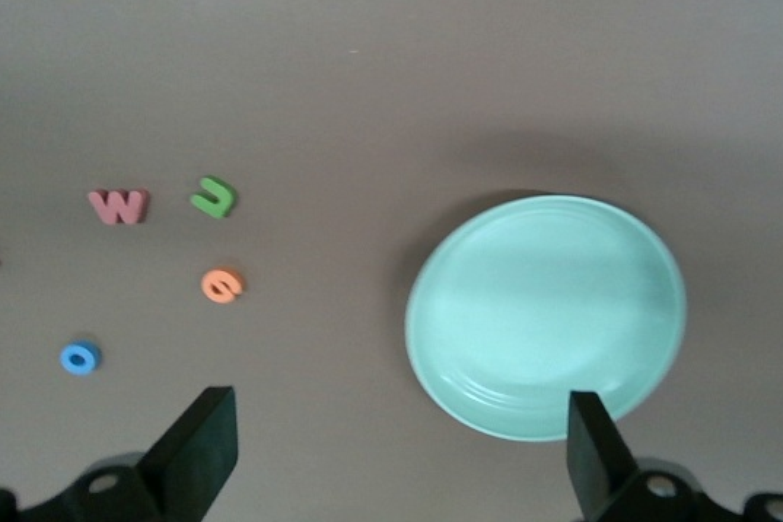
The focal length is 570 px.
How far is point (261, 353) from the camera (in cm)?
43.1
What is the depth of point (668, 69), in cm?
37.5
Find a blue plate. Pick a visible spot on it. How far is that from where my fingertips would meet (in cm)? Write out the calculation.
Where the fingertips would meet: at (406, 403), depth ≈ 16.4 cm
Blue plate: at (551, 296), depth ≈ 41.8 cm
Ahead = object depth - fingertip depth = 41.8 - 16.4 = 25.4 cm
Right of the fingertips ≈ 9.1 cm
Down from the fingertips ≈ 1.4 cm
Total distance = √(ahead² + right² + down²) = √(25.4² + 9.1² + 1.4²) = 27.0 cm
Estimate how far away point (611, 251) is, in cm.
40.5
